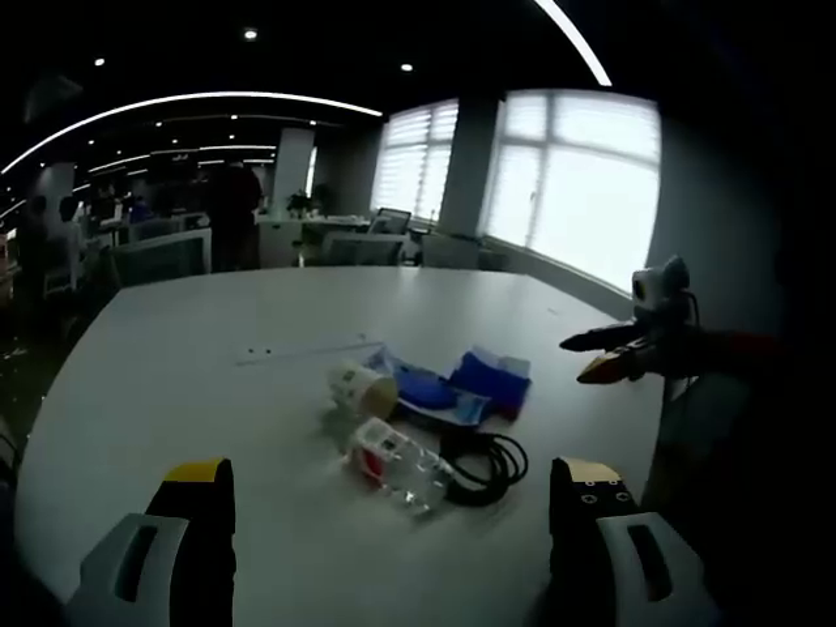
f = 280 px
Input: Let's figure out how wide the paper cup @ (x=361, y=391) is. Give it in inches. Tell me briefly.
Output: Side to side, the width of the paper cup @ (x=361, y=391) is about 2.3 in.
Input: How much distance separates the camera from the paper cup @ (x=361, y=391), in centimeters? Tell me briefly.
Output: The paper cup @ (x=361, y=391) is at a depth of 34.5 cm.
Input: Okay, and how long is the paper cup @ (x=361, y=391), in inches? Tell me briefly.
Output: Along its longest axis, the paper cup @ (x=361, y=391) measures 4.0 in.
